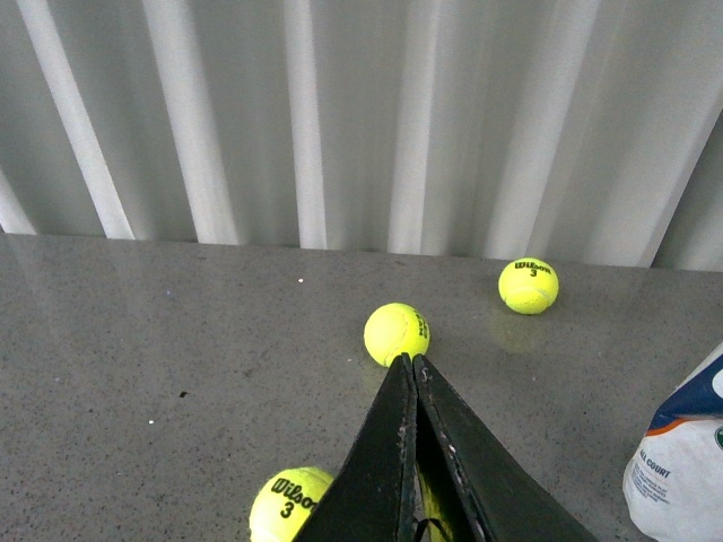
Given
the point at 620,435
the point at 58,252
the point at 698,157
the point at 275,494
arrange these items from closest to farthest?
the point at 275,494
the point at 620,435
the point at 698,157
the point at 58,252

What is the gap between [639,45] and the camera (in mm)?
506

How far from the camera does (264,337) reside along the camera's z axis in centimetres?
50.6

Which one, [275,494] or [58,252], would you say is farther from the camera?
[58,252]

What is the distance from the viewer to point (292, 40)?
0.51 metres

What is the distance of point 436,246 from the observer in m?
0.66

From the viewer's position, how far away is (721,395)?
25.1cm

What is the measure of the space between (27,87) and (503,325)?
0.68m

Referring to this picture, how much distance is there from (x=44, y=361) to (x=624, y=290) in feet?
2.33

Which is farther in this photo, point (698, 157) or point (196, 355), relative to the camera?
point (698, 157)

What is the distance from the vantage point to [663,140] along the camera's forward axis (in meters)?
0.55

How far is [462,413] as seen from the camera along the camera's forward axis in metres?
0.08

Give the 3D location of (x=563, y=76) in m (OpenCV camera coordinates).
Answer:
(0.232, -0.232, 0.514)

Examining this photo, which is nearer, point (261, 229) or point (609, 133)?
point (609, 133)

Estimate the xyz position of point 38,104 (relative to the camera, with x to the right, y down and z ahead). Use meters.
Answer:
(-0.426, -0.229, 0.590)

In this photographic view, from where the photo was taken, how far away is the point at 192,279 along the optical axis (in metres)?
0.59

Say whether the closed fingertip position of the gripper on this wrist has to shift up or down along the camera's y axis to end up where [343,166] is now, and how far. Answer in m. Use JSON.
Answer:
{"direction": "up", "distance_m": 0.170}

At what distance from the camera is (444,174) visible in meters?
0.59

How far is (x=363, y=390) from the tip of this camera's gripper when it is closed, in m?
0.36

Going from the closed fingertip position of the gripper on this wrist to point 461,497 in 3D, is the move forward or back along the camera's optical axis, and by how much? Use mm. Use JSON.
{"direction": "back", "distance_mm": 40}

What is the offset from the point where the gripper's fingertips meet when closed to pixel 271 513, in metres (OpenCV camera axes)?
(-0.066, 0.128, 0.182)

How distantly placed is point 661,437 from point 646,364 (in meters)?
0.23

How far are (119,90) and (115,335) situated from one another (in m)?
0.31

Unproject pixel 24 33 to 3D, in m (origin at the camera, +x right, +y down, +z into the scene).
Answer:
(-0.397, -0.288, 0.527)

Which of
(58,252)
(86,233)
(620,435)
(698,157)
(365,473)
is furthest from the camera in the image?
(86,233)

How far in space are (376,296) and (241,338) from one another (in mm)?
176

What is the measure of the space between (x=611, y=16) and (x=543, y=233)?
272 millimetres
